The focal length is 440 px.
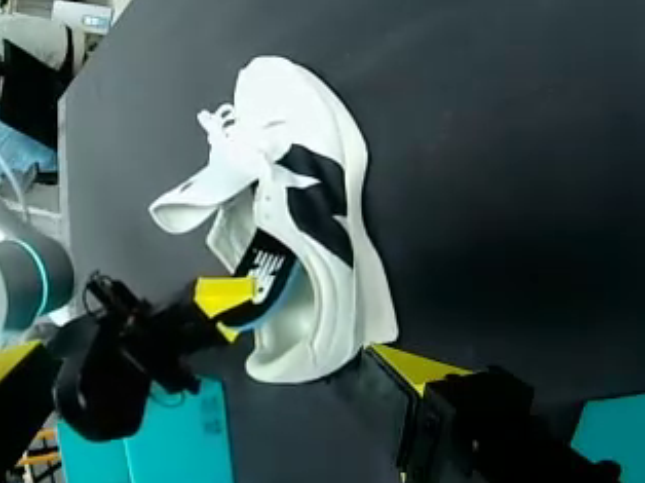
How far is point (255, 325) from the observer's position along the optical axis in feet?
1.00

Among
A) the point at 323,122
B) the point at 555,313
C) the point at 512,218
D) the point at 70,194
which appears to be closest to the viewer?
the point at 555,313

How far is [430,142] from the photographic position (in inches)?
12.96

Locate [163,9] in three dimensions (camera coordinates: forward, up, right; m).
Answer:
(0.585, 0.370, -0.239)

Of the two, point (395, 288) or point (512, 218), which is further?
point (395, 288)

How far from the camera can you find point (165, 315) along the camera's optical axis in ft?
0.98

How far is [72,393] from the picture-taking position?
24.2 cm

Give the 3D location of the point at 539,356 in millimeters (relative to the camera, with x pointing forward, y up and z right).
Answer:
(278, -84, 160)

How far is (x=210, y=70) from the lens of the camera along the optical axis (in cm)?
50.8

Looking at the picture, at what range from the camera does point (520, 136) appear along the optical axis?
281mm

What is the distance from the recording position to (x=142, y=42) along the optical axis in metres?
0.63

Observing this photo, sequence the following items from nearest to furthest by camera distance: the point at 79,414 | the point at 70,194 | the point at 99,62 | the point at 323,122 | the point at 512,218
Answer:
the point at 79,414
the point at 512,218
the point at 323,122
the point at 99,62
the point at 70,194

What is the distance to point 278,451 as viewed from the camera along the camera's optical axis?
0.46 meters

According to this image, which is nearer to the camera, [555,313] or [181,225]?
[555,313]

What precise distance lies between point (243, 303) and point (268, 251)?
4.4cm

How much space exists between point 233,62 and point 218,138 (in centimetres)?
18.5

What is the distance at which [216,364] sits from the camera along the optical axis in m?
0.53

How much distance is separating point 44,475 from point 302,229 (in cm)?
311.0

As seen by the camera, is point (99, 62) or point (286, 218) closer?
point (286, 218)

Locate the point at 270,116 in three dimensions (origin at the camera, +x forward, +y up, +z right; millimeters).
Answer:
(351, 104, -42)

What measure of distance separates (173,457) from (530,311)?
16.10 inches

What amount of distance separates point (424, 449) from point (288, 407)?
396mm

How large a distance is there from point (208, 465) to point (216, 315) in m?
0.31
